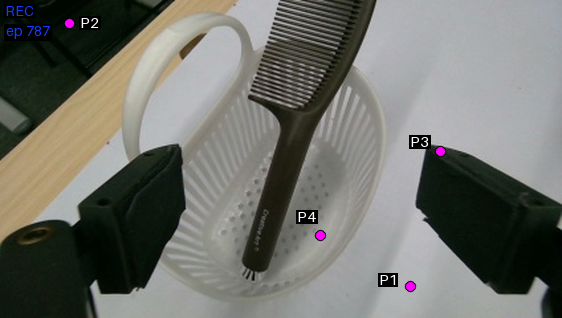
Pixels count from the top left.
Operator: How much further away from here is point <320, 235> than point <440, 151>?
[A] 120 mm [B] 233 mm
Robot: A
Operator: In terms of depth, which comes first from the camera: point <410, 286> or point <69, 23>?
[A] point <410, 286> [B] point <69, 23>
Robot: A
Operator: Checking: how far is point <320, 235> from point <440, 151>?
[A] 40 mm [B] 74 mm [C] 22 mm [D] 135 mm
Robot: D
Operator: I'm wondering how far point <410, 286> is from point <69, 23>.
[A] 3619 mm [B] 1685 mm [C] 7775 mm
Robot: B
